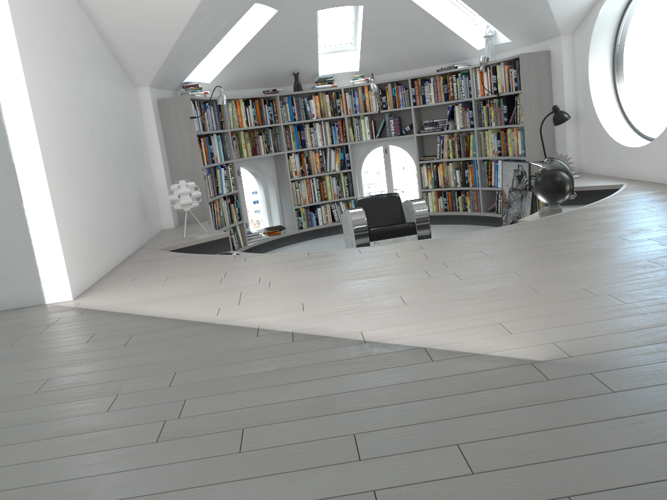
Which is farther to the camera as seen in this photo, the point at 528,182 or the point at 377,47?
the point at 377,47

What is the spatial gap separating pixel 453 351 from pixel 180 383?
100 centimetres

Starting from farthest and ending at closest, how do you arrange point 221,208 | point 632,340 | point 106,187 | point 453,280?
1. point 221,208
2. point 106,187
3. point 453,280
4. point 632,340

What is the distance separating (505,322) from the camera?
2285 mm

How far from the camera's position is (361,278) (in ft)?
10.5

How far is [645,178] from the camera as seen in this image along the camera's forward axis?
17.1 feet

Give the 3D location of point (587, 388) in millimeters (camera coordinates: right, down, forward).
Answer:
(746, 457, 1693)

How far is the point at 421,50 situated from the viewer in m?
7.70

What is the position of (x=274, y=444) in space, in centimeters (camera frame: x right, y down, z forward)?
(-16, 59, 161)

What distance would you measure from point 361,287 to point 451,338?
0.89 meters

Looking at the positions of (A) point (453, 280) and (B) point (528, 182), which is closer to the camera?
(A) point (453, 280)

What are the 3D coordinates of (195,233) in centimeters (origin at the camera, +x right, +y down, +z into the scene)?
(-133, 1, 557)

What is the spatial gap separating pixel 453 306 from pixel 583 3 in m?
4.38

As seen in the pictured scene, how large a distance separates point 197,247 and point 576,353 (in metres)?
3.85

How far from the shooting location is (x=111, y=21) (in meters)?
4.77

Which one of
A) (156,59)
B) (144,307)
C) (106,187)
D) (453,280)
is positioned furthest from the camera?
(156,59)

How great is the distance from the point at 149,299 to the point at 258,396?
5.37 feet

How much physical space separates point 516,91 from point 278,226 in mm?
3558

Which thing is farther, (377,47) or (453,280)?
(377,47)

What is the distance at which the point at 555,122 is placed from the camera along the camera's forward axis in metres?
6.00

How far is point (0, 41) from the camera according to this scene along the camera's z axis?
327 centimetres

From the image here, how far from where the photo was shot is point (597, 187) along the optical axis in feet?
17.4

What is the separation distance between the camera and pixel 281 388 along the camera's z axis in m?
1.95
